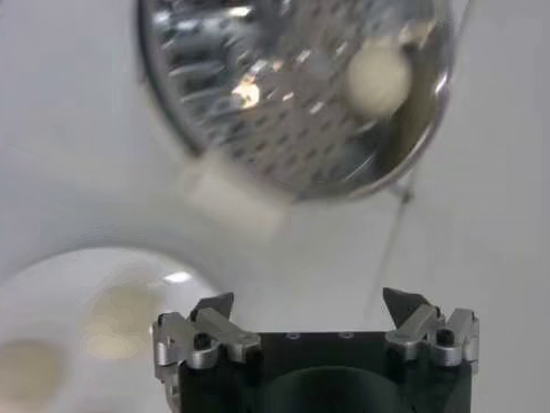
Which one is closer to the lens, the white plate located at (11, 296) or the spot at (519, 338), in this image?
The white plate located at (11, 296).
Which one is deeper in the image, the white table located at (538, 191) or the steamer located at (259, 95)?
The white table.
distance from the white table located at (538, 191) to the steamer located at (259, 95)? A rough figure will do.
Approximately 28 inches.
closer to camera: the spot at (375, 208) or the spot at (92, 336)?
The spot at (92, 336).
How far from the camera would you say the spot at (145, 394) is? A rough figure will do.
Approximately 18 inches.
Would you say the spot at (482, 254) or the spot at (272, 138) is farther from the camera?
The spot at (482, 254).
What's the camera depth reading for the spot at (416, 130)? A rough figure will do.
Approximately 15 inches.
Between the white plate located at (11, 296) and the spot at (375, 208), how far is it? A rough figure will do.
Approximately 19 inches.
